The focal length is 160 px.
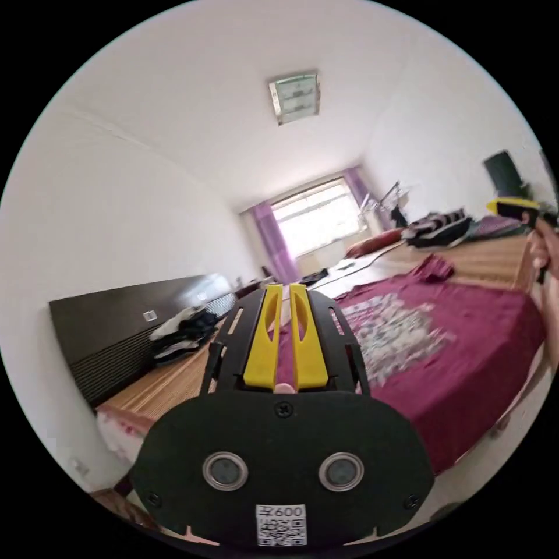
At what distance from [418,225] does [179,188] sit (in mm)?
3536

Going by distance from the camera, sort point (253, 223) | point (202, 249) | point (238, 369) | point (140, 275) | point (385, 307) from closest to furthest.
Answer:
point (238, 369) < point (385, 307) < point (140, 275) < point (202, 249) < point (253, 223)

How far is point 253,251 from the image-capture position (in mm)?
4833

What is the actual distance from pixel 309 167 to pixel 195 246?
10.811ft

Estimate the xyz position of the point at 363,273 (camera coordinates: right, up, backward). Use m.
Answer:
(0.633, 0.078, -1.183)

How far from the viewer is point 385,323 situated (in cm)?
50.0

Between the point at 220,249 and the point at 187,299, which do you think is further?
the point at 220,249

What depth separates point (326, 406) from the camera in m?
0.047

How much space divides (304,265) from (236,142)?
3.454 meters

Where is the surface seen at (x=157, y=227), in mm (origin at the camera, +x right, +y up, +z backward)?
(-1728, 774, -1804)

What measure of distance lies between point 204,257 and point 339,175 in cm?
408.7

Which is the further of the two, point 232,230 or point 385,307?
point 232,230

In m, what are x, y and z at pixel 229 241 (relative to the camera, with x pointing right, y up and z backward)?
(-1.258, 1.009, -3.693)

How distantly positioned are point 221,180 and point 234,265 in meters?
2.079

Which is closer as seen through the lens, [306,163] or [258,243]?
[306,163]

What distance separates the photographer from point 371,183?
364.3 cm

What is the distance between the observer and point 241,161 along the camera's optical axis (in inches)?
112.09

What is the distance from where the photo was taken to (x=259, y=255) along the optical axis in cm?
487.5

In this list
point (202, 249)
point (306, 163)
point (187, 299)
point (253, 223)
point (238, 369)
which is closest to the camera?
point (238, 369)

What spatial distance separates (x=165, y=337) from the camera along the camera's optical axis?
3.487ft

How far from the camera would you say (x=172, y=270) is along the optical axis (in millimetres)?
1915

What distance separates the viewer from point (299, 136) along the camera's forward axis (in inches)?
97.24

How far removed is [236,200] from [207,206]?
4.218 ft
